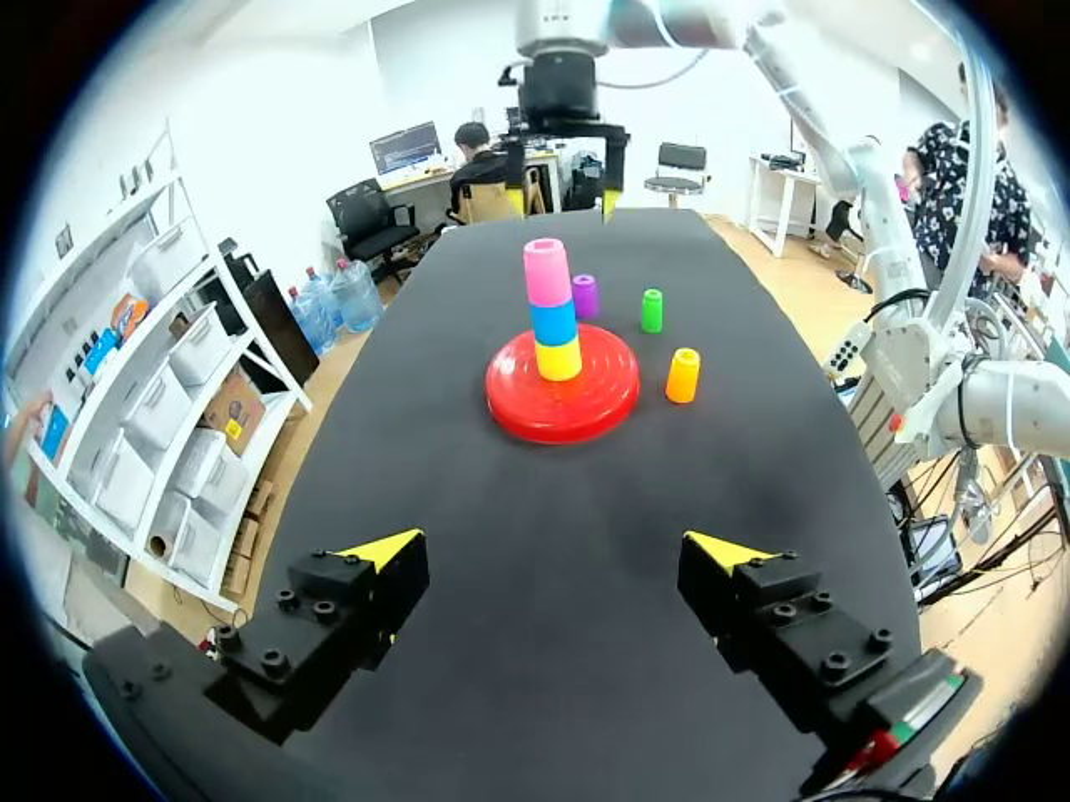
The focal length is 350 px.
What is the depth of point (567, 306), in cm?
31.8
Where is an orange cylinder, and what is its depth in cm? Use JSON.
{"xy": [681, 385], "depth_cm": 34.7}
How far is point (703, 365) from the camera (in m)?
0.398
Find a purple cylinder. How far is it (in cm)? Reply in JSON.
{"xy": [585, 288], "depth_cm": 45.5}
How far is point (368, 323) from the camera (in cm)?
194.2
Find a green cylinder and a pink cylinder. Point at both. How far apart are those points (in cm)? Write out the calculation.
Green cylinder: pixel (652, 296), depth ≈ 41.2 cm
Pink cylinder: pixel (544, 254), depth ≈ 27.4 cm
Difference in the image plane ≈ 13.3 cm
Depth difference = 41.2 - 27.4 = 13.8 cm
Straight-line distance = √(difference in the image plane² + depth difference²) = √(13.3² + 13.8²) = 19.2 cm
